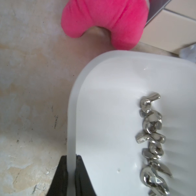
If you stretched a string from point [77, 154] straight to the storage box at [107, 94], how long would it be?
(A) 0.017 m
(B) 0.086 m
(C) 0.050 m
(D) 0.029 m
B
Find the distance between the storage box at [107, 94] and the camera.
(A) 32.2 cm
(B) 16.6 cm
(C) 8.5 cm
B
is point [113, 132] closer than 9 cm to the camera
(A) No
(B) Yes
A
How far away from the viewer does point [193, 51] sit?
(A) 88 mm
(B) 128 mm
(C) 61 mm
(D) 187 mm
D
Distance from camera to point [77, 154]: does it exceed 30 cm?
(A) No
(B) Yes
A
